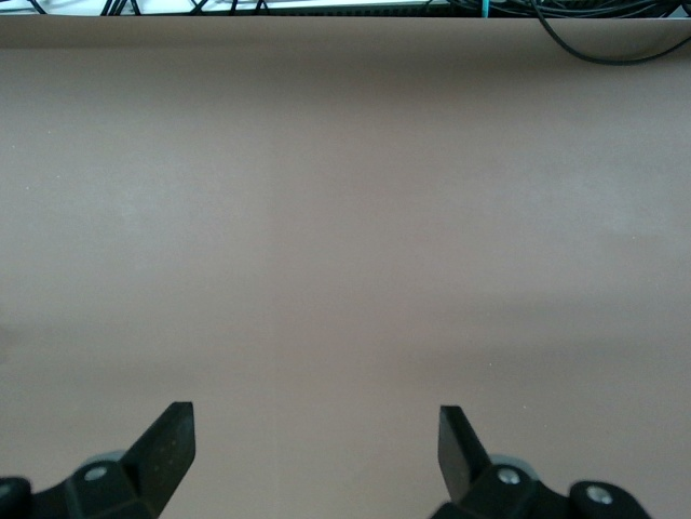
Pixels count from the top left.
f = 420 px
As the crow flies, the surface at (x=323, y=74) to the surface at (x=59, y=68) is 35.1 centimetres.
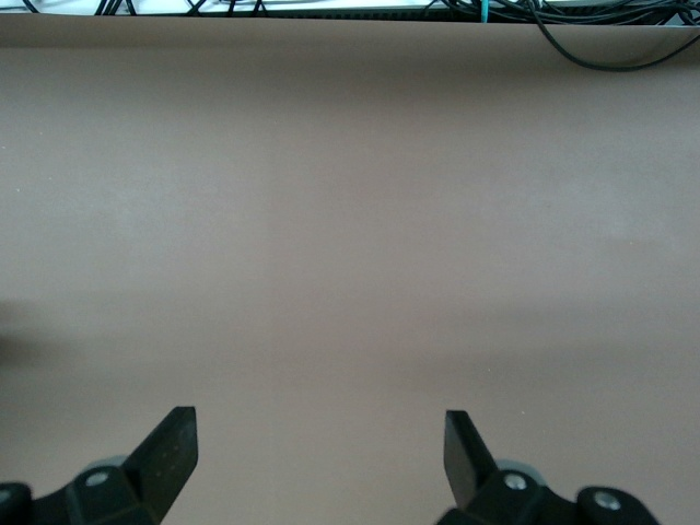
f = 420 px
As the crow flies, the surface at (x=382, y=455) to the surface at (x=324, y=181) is 38.7 centimetres.
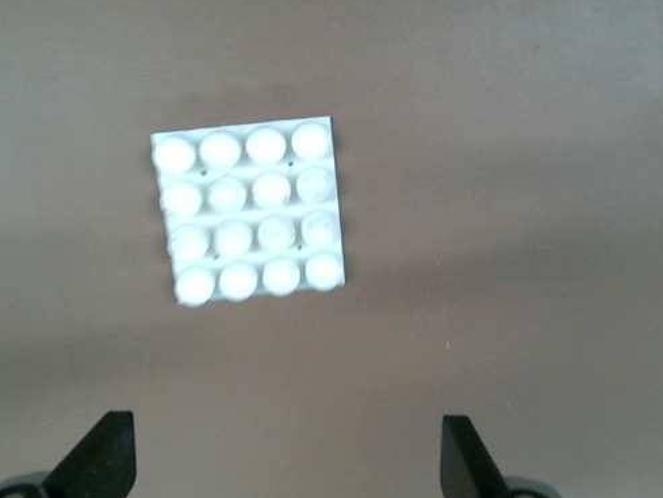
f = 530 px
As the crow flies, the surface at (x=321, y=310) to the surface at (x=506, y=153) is 18.8 centimetres.
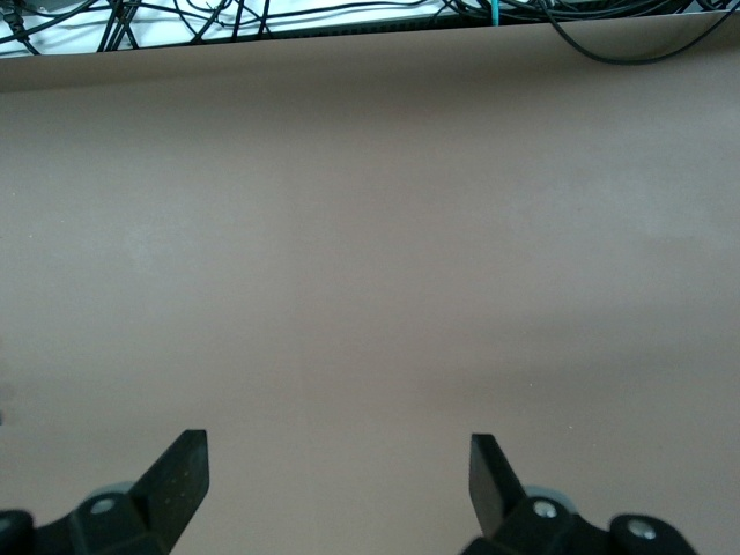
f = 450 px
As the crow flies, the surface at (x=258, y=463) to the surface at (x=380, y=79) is 52.5 centimetres.
